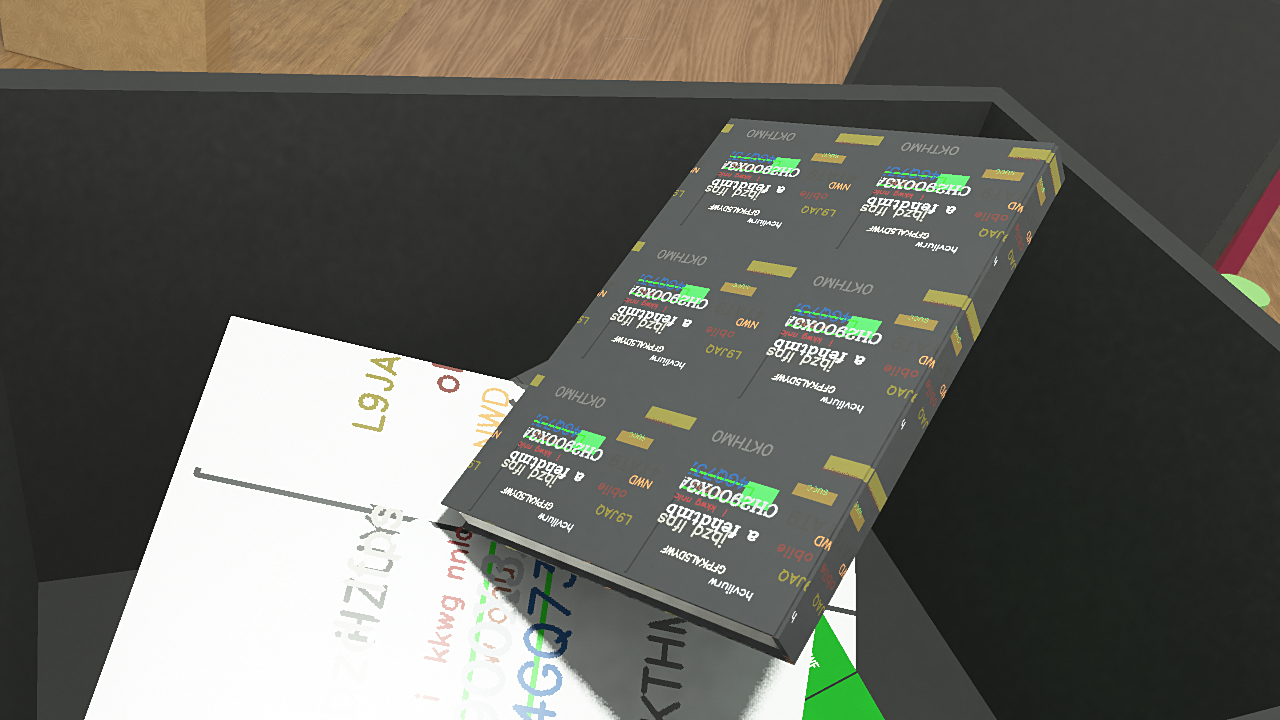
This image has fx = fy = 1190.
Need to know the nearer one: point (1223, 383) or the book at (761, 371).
Out of point (1223, 383) and the book at (761, 371), closest to the camera is the book at (761, 371).
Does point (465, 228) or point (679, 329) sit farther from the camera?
Of point (465, 228) and point (679, 329), the camera is farther from point (465, 228).
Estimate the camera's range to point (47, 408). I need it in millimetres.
The estimated depth of point (47, 408) from the camera is 426mm.
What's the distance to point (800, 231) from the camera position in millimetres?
Seen from the camera, point (800, 231) lies at a depth of 371mm.
